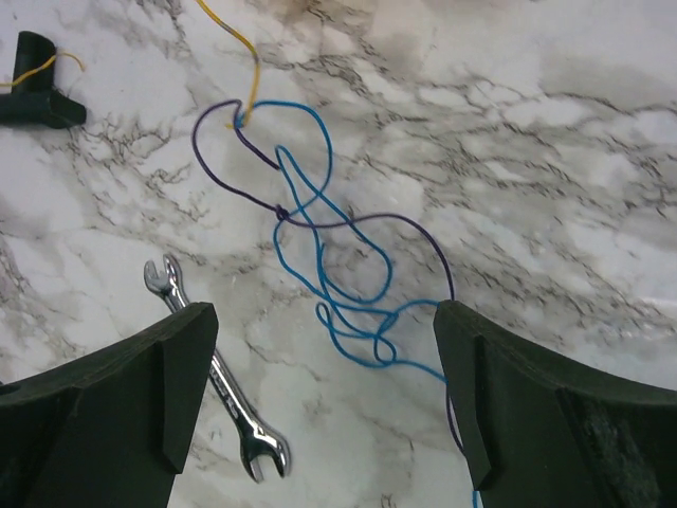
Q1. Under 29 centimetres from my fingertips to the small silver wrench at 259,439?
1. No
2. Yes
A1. 2

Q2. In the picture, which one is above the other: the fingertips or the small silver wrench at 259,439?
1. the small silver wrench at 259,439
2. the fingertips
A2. 2

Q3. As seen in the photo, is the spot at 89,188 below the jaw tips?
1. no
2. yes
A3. 1

